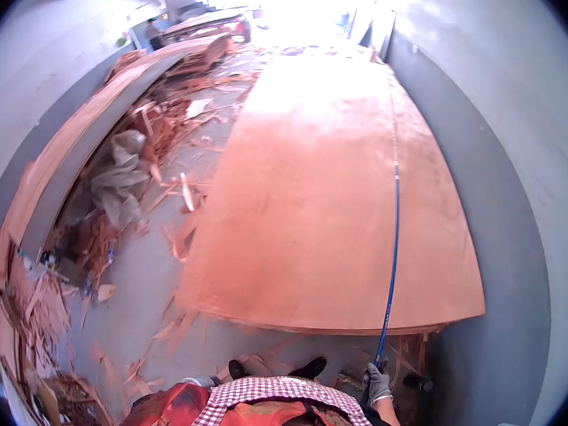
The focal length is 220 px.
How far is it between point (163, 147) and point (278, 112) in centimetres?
133.4

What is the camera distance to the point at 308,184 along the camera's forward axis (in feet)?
3.287

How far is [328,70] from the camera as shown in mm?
1791

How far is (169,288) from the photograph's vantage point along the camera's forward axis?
128.6 cm

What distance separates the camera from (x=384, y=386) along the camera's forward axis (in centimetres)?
40.1

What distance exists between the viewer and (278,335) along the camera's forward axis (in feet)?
3.724

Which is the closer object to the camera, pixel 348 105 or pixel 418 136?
pixel 418 136

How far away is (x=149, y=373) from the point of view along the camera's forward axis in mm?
1039

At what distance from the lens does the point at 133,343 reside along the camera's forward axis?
3.751ft

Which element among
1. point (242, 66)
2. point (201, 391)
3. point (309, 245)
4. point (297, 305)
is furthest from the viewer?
point (242, 66)

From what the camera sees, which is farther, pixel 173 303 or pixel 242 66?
pixel 242 66

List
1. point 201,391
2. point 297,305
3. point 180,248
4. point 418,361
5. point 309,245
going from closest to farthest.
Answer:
point 201,391 → point 297,305 → point 309,245 → point 418,361 → point 180,248

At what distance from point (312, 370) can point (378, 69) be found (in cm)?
276.6

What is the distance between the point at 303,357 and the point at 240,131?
1424 mm

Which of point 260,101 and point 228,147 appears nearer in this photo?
point 228,147

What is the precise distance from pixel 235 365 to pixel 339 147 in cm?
141.3

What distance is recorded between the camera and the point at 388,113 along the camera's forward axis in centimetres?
128.9

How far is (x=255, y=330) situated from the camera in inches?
44.40

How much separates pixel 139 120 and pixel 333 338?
8.595ft

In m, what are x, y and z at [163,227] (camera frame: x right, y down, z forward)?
(-1.016, 0.120, 1.647)

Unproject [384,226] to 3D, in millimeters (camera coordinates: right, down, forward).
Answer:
(437, 58, 881)

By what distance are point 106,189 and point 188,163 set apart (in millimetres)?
885

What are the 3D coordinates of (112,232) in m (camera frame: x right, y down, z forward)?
(-1.597, 0.173, 1.578)
